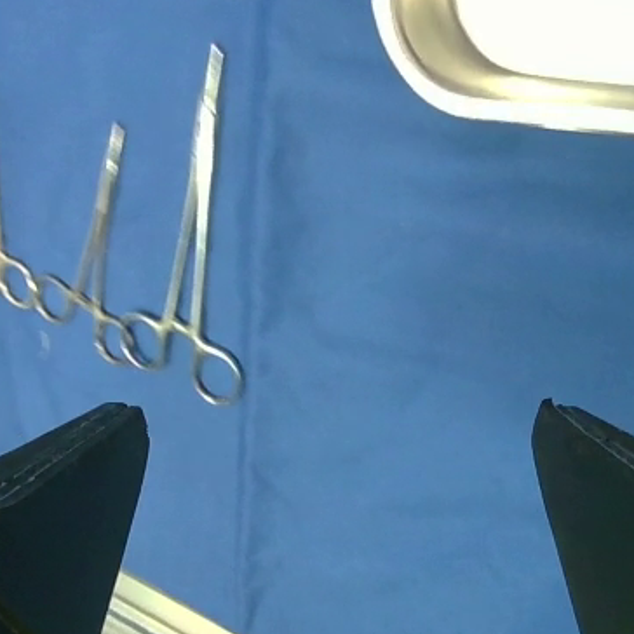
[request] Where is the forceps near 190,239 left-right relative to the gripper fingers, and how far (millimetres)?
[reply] 62 to the left
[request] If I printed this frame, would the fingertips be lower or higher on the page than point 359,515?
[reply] higher
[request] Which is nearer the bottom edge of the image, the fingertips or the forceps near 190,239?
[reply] the fingertips
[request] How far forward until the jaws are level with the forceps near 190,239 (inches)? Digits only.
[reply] 5.5
